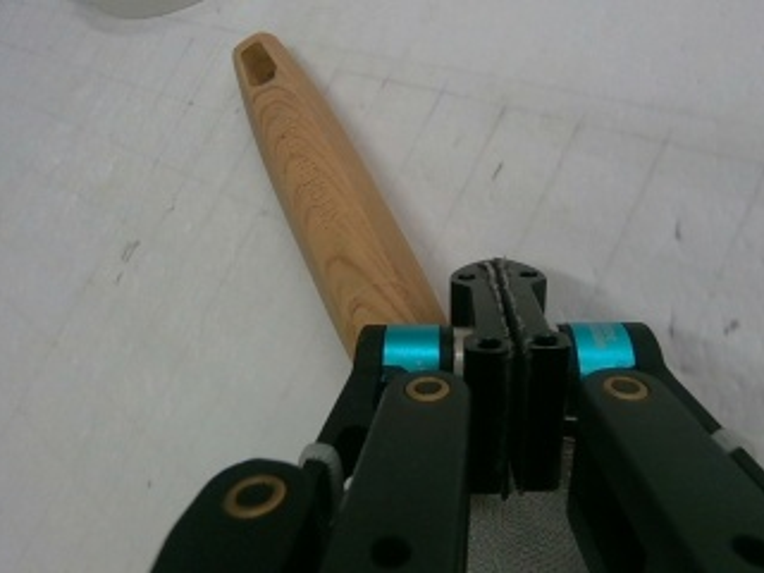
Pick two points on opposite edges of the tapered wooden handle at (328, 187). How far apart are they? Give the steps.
Actual size ≈ 2.4 cm
Endpoints: (284, 210), (365, 169)
Apparent size = sqrt((365 - 284)^2 + (210 - 169)^2) = 91 px
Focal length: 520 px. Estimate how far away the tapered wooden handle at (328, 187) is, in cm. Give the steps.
Distance = focal length * actual size / apparent size = 520 * 2.4 / 91 = 13.7 cm
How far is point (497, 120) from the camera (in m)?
0.128
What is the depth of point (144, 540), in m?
0.135
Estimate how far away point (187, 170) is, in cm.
17.0
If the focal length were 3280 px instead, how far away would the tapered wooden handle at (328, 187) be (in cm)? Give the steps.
Distance = focal length * actual size / apparent size = 3280 * 2.4 / 91 = 86.5 cm
